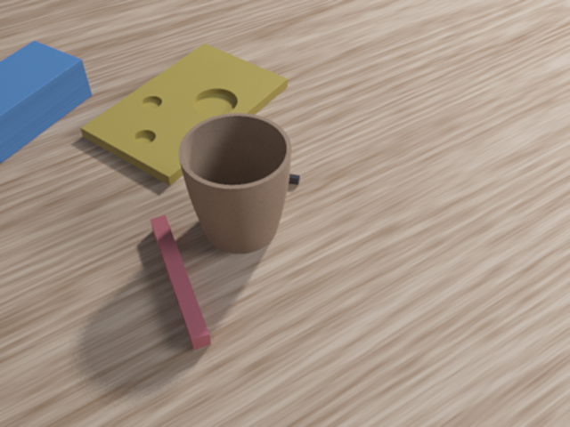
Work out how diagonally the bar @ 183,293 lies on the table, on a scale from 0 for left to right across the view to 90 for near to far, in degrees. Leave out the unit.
68
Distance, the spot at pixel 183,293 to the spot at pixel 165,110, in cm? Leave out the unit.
18.0
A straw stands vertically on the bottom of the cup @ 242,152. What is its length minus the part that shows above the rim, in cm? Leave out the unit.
6.5
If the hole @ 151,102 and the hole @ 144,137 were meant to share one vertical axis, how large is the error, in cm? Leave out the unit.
4.3
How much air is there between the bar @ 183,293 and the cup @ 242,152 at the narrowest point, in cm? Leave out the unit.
1.9
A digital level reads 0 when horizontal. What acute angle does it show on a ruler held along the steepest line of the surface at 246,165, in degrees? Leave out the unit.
82
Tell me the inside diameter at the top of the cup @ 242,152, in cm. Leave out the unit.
6.2
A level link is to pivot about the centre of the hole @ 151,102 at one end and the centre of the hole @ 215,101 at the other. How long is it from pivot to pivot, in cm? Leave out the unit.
5.2
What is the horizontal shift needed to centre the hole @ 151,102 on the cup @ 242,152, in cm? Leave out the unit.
14.7
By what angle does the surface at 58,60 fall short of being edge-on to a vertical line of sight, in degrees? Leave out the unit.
90
